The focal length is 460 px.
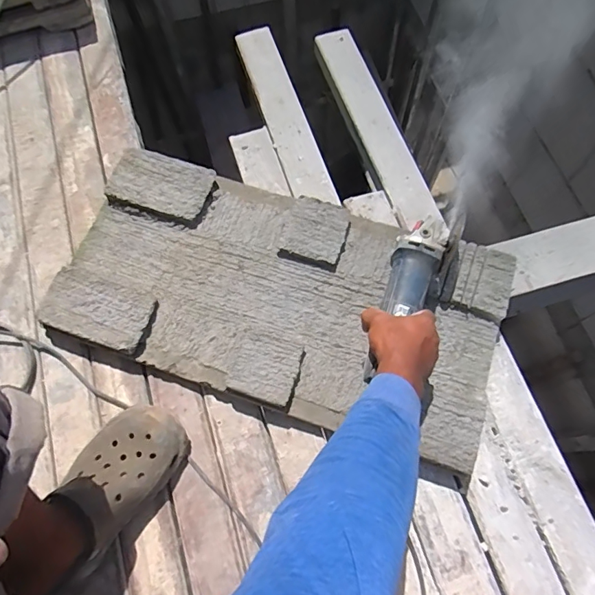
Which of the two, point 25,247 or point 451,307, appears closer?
point 451,307

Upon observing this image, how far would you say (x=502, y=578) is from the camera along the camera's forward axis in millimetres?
622

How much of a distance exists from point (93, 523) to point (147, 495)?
0.240 ft

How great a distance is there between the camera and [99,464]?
634 millimetres

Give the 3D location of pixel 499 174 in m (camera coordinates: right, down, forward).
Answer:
(0.968, -0.589, 2.206)

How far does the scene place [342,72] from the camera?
37.61 inches

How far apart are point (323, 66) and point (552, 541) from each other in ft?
3.128

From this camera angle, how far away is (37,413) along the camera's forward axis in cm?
47.4

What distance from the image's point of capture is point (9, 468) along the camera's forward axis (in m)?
0.436

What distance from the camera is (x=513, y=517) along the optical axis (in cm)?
64.9

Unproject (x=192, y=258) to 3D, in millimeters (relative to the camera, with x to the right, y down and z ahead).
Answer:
(-177, -65, 769)

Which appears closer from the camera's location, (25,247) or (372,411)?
(372,411)

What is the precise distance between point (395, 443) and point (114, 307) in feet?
1.643

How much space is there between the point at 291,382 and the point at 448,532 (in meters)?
0.302

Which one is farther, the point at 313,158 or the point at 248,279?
the point at 313,158

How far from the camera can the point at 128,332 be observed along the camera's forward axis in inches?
28.00

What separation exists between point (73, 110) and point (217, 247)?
1.502ft

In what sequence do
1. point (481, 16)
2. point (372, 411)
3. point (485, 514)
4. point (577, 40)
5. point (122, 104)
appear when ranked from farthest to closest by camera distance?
point (122, 104)
point (481, 16)
point (577, 40)
point (485, 514)
point (372, 411)

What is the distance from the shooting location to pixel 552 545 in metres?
0.636

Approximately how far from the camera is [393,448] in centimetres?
40.9

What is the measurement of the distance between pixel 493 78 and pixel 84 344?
32.73 inches

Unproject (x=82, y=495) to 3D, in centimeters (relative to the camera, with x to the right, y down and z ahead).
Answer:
(-27.9, 25.7, 59.8)

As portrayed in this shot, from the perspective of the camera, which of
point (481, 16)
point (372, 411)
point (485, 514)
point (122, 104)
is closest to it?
point (372, 411)
